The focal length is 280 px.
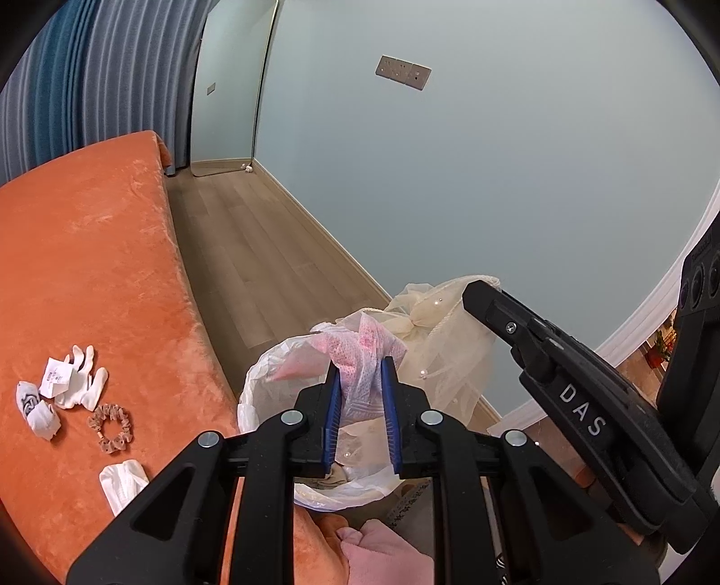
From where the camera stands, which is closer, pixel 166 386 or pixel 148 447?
pixel 148 447

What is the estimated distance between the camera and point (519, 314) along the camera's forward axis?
115 mm

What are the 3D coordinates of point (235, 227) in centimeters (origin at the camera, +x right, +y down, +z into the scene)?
(-66.6, -34.4, 133.4)

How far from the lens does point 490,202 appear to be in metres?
0.756

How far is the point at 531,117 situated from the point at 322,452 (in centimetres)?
88.0

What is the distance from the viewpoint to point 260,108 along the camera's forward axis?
1.572m

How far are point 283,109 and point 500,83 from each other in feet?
4.258

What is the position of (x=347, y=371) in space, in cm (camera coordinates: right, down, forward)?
(-0.6, 3.4, 11.7)

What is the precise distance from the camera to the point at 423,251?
1007mm

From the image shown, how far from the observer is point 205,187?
151.8 centimetres

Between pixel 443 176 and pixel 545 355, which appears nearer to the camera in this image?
pixel 545 355

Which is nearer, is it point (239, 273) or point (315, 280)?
point (239, 273)

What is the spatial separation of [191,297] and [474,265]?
0.819 meters

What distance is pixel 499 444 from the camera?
2.62 inches

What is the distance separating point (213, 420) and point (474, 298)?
1.126 feet

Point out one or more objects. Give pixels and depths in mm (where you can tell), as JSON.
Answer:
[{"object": "orange bed", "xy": [90, 270]}, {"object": "folded tissue", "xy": [122, 482]}, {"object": "pink-and-white dotted mesh wrapper", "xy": [362, 356]}, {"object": "brown scrunchie", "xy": [113, 428]}, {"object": "wooden floor strip", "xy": [270, 252], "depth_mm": 1281}, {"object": "trash bin", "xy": [257, 387], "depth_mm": 325}]

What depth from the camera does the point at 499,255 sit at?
79.2cm

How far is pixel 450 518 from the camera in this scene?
0.042 metres
